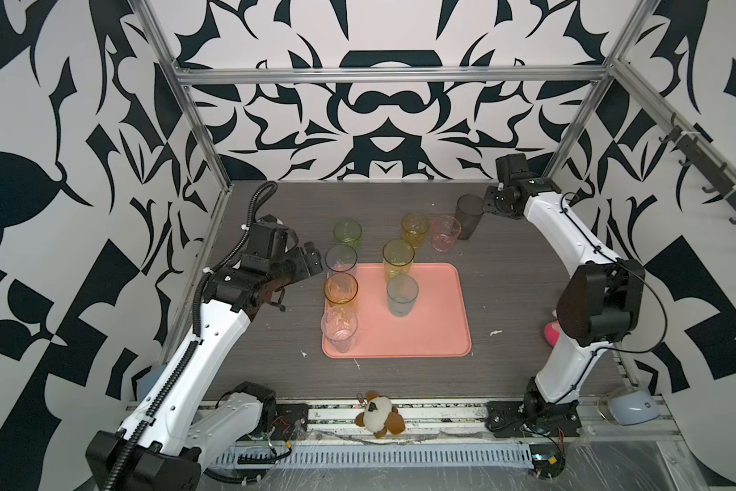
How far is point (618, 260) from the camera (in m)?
0.509
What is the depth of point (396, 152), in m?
1.193
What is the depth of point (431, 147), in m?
1.178
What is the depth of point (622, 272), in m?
0.517
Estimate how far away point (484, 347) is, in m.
0.870
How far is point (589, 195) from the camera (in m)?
1.051
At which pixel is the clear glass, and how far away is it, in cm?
(341, 329), 87.9 cm
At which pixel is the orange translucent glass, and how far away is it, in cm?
(338, 289), 88.4 cm
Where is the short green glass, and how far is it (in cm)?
(345, 231), 102.4 cm
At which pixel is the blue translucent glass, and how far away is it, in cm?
(338, 257), 88.1 cm
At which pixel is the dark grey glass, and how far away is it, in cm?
(471, 208), 99.1 cm
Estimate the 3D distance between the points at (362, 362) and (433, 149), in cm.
73.2
